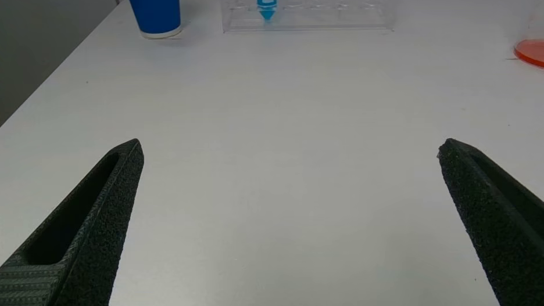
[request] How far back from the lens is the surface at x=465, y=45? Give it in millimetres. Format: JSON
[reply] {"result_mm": 496}
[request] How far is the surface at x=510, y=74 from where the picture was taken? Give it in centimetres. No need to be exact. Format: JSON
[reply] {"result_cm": 43}
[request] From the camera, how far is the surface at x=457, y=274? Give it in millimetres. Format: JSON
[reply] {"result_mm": 235}
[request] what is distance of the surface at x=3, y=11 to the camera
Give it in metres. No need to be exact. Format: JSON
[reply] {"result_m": 0.74}
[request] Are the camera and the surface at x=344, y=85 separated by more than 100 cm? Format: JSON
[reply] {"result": false}
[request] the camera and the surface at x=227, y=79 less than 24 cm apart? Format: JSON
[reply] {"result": false}
